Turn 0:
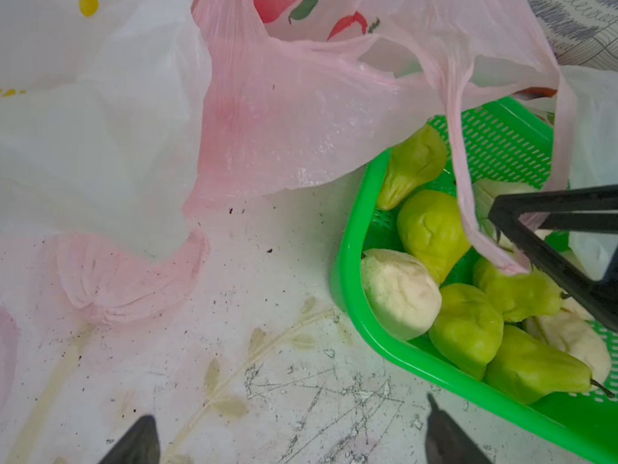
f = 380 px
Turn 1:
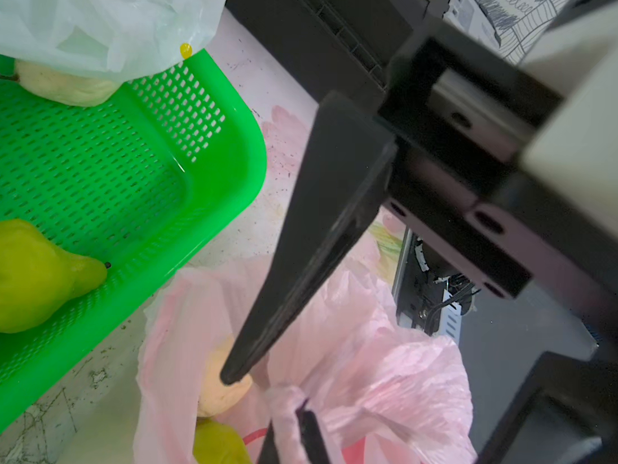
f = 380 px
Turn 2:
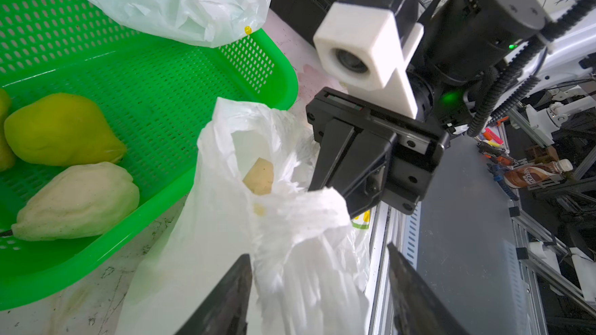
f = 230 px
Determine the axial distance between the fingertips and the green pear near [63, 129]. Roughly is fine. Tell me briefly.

Approximately 140 mm.

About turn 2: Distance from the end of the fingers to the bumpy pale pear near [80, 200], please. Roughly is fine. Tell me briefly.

approx 248 mm

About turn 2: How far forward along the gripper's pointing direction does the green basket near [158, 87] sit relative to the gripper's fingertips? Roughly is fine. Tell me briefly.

278 mm or so.

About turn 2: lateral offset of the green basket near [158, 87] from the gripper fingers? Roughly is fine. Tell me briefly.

For the green basket near [158, 87]: 245 mm left.

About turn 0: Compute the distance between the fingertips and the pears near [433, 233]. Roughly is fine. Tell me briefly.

Looks like 282 mm.

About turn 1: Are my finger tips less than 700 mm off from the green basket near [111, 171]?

yes

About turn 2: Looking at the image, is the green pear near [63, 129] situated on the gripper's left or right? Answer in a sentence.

The answer is left.

